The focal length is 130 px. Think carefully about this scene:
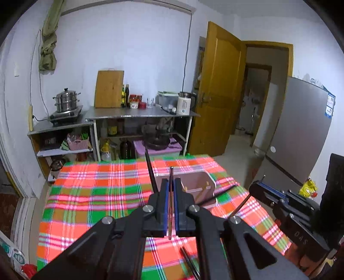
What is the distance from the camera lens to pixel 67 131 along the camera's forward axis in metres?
1.010

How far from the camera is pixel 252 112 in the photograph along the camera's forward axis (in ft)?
11.144

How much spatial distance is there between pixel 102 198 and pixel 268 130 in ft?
10.181

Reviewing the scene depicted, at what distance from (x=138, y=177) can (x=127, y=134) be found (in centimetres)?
112.6

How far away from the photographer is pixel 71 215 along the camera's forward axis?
27.1 cm

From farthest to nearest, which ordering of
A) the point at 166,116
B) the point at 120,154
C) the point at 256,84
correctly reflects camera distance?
the point at 256,84
the point at 120,154
the point at 166,116

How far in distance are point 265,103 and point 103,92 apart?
3.010 meters

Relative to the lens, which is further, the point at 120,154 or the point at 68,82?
the point at 120,154

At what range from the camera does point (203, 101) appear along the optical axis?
4.912 feet

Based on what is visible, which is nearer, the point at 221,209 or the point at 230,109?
the point at 221,209

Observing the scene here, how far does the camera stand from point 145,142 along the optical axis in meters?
1.499

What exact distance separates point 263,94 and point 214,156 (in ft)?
8.030

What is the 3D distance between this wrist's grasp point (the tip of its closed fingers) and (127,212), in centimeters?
28.0

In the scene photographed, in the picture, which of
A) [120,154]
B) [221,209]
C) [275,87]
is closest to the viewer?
[221,209]

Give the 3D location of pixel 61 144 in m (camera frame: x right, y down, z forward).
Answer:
(-1.068, -0.038, 0.976)

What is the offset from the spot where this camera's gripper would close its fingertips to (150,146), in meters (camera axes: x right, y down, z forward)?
(-0.219, -0.055, 1.328)

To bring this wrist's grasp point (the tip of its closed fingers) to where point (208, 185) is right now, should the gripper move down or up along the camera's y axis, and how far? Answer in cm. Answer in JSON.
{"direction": "down", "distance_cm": 6.1}

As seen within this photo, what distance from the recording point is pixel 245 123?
11.283ft

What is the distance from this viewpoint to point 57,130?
0.965 m

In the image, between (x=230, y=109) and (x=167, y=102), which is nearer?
(x=167, y=102)

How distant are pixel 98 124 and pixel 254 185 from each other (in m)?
1.470

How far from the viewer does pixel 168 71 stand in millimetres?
1495

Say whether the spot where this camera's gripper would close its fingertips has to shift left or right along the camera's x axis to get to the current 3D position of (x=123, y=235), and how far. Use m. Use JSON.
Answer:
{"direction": "left", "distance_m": 0.023}

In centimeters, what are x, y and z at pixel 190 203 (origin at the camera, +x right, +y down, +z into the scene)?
(1.4, 3.8, 8.5)

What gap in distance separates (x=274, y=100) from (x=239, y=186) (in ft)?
8.783

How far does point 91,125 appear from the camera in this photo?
100.7 cm

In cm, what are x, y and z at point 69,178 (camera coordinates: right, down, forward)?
(-39.7, 12.0, 40.2)
